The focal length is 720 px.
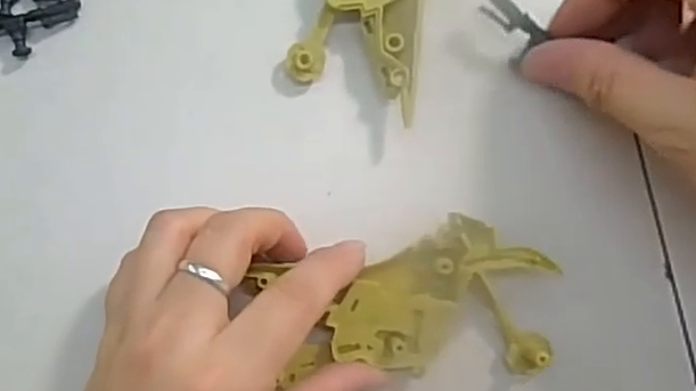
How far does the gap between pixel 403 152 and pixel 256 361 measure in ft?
0.33

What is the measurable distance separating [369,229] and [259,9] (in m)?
0.09

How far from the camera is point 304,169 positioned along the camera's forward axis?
0.27 meters

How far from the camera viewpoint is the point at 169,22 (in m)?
0.26

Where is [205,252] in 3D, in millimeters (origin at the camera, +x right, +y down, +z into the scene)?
(-42, 17, 212)

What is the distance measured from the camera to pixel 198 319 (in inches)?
8.09

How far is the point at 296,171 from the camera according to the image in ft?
0.87

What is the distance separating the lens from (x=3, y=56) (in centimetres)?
25.4

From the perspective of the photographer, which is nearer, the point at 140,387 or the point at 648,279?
the point at 140,387

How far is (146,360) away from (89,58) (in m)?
0.12

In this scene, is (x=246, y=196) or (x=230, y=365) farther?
(x=246, y=196)

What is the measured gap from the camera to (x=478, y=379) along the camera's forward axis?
0.864ft

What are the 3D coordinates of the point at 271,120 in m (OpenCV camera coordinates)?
(-0.028, -0.027, 0.264)

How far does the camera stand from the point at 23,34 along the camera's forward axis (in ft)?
0.83

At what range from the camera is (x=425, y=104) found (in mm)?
271

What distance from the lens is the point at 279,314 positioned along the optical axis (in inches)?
8.20

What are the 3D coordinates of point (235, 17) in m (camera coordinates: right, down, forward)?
(-0.042, -0.066, 0.268)

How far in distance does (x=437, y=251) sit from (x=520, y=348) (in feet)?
0.14

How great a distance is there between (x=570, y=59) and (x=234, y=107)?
0.11 m

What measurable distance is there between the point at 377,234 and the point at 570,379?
0.262 ft

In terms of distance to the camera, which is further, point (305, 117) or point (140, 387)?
point (305, 117)
